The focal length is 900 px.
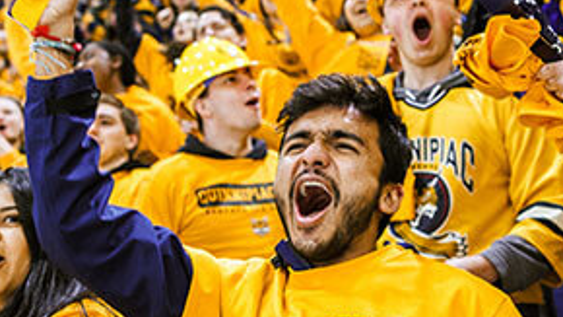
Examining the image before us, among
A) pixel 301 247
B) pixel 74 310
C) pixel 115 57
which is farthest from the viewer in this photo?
pixel 115 57

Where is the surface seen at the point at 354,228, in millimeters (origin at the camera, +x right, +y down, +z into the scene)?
(165, 158, 2060)

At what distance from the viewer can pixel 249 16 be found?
653 cm

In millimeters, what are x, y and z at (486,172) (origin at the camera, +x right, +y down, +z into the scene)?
(650, 42, 2894)

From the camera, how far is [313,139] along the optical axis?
2145mm

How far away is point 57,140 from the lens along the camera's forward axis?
173cm

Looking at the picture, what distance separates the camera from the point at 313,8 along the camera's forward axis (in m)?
5.32

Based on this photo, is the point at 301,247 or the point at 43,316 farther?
the point at 43,316

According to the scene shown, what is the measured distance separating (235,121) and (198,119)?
0.26 m

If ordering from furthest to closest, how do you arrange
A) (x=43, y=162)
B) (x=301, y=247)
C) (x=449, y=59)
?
(x=449, y=59)
(x=301, y=247)
(x=43, y=162)

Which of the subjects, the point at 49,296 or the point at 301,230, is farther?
the point at 49,296

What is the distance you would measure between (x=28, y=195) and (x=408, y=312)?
136cm

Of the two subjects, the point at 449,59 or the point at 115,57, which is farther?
the point at 115,57

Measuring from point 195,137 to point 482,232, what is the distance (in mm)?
1609

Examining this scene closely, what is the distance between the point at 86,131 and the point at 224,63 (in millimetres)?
2376

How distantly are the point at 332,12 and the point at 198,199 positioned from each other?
3157mm

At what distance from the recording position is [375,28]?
5306 millimetres

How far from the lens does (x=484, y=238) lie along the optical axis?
9.50 feet

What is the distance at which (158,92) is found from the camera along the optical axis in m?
7.31

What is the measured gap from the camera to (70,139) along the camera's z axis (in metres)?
1.74

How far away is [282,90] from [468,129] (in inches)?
102

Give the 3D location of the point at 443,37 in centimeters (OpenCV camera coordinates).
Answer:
(57, -42, 317)

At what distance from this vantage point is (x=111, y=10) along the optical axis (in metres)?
9.40
